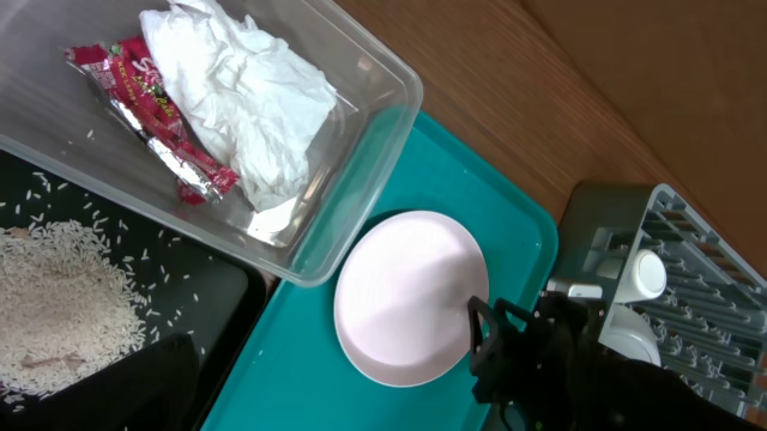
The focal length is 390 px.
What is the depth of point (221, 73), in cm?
29.7
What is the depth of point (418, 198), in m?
0.429
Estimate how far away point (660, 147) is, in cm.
58.6
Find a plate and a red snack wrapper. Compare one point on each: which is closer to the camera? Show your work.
Plate: pixel (414, 273), depth ~ 42.5 cm
Red snack wrapper: pixel (121, 65), depth ~ 27.2 cm
Comparison: 27.2 < 42.5
Closer to the camera: red snack wrapper
